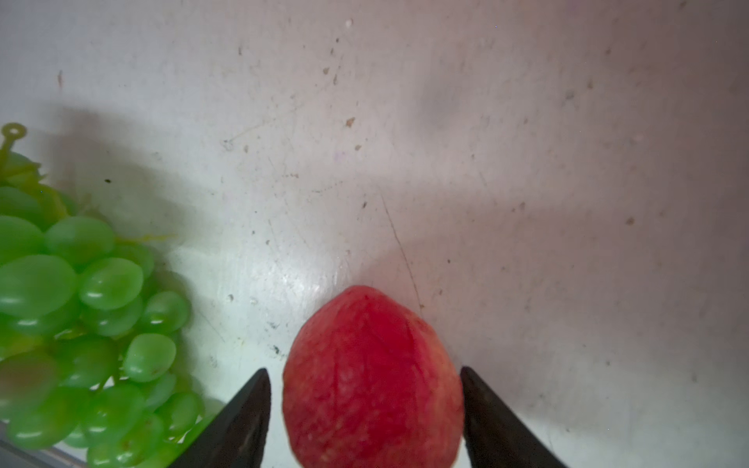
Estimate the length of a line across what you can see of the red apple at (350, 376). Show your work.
Real span ≈ 5.6 cm
Opposite edges: (283, 376), (458, 376)
Span in the image = 458 - 283 = 175 px
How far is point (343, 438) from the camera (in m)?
0.07
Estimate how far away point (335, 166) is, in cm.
10.5
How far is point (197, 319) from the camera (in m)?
0.13
